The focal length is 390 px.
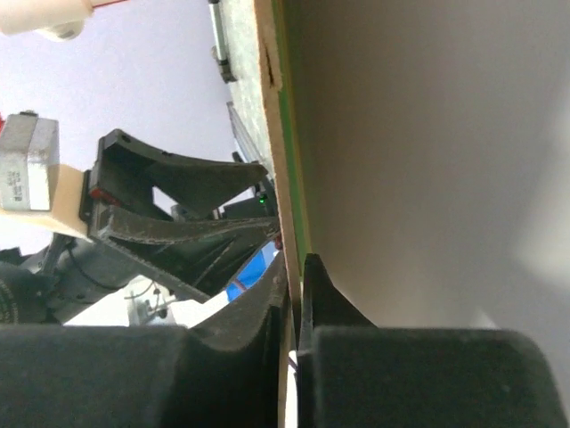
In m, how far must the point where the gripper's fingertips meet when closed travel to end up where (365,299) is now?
0.131

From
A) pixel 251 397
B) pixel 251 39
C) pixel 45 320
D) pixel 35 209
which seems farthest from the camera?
pixel 251 39

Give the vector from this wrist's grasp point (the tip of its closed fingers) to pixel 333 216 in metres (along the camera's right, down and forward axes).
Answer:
(0.029, -0.016, 0.131)

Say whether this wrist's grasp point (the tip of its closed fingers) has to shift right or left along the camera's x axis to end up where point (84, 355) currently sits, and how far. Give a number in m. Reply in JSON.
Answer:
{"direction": "left", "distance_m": 0.023}

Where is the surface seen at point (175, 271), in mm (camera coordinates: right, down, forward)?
(-74, 39, 270)

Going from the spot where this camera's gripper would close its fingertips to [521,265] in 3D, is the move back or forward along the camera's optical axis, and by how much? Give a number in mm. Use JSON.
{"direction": "back", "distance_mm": 42}

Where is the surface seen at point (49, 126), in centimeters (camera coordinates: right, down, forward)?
(-13.2, -4.9, 22.6)

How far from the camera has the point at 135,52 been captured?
62.8 cm

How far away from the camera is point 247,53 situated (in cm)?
41.8

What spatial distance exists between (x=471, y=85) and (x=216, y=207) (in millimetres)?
268

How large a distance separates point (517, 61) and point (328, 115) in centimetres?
14.7

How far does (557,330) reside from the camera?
100mm

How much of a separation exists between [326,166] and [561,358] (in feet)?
0.601

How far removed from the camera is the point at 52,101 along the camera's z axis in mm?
639

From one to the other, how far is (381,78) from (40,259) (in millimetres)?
275

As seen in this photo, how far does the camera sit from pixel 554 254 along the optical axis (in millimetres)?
94

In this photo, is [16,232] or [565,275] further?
[16,232]

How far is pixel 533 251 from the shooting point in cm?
10.1

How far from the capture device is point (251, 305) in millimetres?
93

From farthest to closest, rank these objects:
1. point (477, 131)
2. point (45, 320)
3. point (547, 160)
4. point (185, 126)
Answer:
1. point (185, 126)
2. point (45, 320)
3. point (477, 131)
4. point (547, 160)

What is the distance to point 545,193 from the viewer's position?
0.300 feet

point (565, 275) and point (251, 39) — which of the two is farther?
point (251, 39)

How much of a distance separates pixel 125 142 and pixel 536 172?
27.5cm

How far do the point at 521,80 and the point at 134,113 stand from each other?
2.253 feet

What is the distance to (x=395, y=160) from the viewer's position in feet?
0.535

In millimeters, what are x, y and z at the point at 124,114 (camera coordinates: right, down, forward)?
(-273, -170, 680)

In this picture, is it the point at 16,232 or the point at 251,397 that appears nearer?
the point at 251,397
